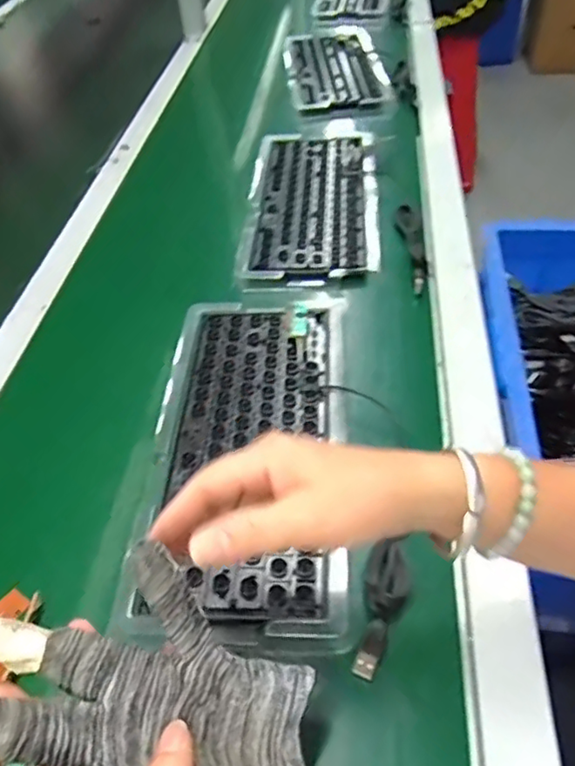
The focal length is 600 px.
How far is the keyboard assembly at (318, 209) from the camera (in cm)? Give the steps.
Opposite edges: (309, 137), (309, 285)
Physical size: about 18.2 cm
Size in the image = 285 - 137 = 148 px
Depth = focal length * physical size / size in the image = 600 * 18.2 / 148 = 73.8 cm
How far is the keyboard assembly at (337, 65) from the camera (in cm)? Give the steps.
Opposite edges: (286, 74), (387, 74)
Physical size: about 17.3 cm
Size in the image = 387 - 286 = 101 px
Depth = focal length * physical size / size in the image = 600 * 17.3 / 101 = 102.8 cm
